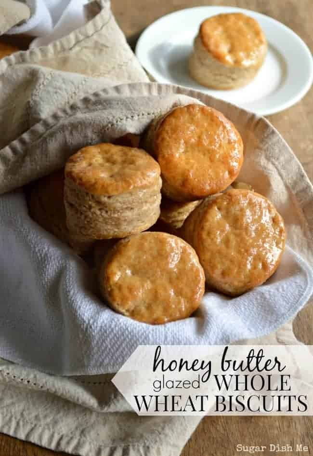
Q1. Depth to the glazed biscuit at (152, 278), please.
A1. Approx. 49.1 cm.

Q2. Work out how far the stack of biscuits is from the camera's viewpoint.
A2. Approx. 54.9 cm.

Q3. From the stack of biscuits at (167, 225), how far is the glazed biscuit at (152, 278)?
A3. Approx. 6.7 cm.

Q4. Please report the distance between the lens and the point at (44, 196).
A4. Approx. 54.5 cm.

